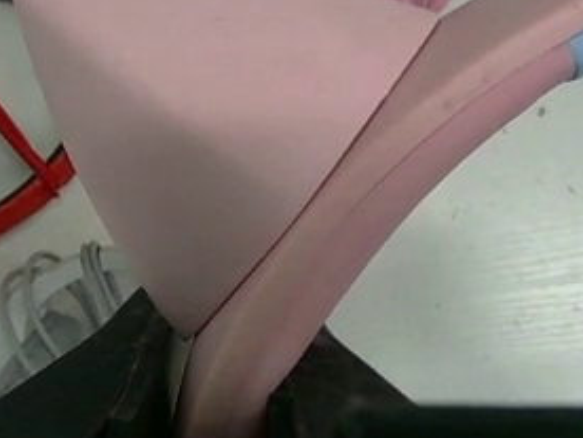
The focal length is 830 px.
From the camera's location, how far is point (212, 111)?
0.296 feet

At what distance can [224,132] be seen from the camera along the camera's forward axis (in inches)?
3.53

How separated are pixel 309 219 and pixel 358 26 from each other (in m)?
0.023

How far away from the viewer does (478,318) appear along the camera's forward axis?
0.461 metres

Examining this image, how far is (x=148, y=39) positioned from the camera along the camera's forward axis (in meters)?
0.095

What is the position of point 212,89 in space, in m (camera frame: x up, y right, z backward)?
(0.014, -0.009, -0.091)

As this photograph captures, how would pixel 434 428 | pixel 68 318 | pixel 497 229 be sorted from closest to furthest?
pixel 434 428 < pixel 68 318 < pixel 497 229

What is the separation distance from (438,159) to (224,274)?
0.088 ft

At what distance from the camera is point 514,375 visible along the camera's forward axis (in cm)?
45.7

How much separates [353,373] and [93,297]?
321 mm

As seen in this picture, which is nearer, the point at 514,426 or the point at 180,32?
the point at 514,426

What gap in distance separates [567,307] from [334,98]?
0.404 metres

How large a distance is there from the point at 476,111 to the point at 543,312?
39.7cm

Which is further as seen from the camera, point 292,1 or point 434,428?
point 292,1

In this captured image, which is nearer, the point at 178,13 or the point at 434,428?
the point at 434,428

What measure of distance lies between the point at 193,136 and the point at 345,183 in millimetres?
18

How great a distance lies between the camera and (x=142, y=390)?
89 millimetres

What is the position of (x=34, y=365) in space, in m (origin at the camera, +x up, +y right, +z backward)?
(-0.069, -0.121, -0.387)

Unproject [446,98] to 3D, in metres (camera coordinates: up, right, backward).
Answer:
(0.013, 0.016, -0.087)

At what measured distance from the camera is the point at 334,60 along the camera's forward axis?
0.091 meters

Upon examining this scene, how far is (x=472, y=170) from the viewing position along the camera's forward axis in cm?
47.1

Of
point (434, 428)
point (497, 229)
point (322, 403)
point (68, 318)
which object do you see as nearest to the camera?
point (434, 428)

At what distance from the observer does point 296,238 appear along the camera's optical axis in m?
0.089
